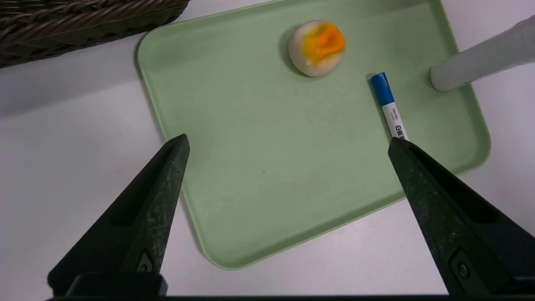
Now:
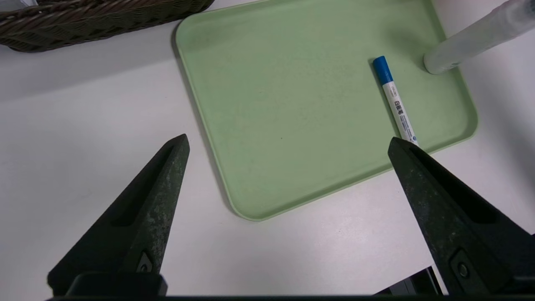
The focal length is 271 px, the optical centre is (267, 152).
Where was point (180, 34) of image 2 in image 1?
[143, 51]
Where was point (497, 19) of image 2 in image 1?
[522, 36]
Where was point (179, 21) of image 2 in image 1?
[143, 35]
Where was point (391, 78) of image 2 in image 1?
[392, 99]
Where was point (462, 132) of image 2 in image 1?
[471, 159]
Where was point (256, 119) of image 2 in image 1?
[233, 149]
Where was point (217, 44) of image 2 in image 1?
[189, 61]
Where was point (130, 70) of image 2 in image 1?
[85, 94]
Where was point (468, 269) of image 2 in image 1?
on the gripper
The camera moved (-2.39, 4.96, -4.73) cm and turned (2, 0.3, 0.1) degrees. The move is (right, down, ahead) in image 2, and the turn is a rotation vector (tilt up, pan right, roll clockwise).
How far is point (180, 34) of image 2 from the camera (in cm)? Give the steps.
Match in image 1: (143, 51)
Lens distortion: small
Without the rotation = (143, 51) rotated by (-2, -0.3, -0.1) degrees = (143, 62)
Parallax in x = 143 - 180 = -37 px
Pixels from centre = 143 - 267 = -124 px
Depth = (focal length * move right - pixels from centre * move ahead) / parallax = (271 * (-2.39) - (-124) * (-4.73)) / (-37) = (-647.69 - 586.52) / (-37) = -1234.21 / (-37) = 33.4 cm
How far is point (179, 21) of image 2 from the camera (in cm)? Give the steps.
Match in image 1: (143, 35)
Lens distortion: small
Without the rotation = (143, 35) rotated by (-2, -0.3, -0.1) degrees = (143, 46)
Parallax in x = 143 - 179 = -36 px
Pixels from centre = 143 - 267 = -124 px
Depth = (focal length * move right - pixels from centre * move ahead) / parallax = (271 * (-2.39) - (-124) * (-4.73)) / (-36) = (-647.69 - 586.52) / (-36) = -1234.21 / (-36) = 34.3 cm
